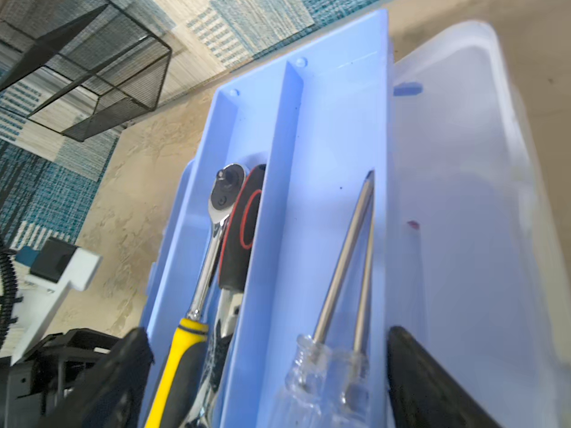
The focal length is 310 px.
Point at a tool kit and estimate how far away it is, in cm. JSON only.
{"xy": [360, 312], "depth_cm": 12.6}
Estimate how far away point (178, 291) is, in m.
0.183
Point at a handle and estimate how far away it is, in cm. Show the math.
Position in the image: (181, 373)
Opposite edges: (159, 382), (195, 394)
Size in pixels = √((195 − 159)² + (394 − 382)²) = 38 px
Physical size ≈ 1.8 cm
Depth = focal length × physical size / size in pixels = 310 × 1.8 / 38 = 14.7 cm
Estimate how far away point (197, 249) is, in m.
0.196
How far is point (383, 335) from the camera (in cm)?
9.2
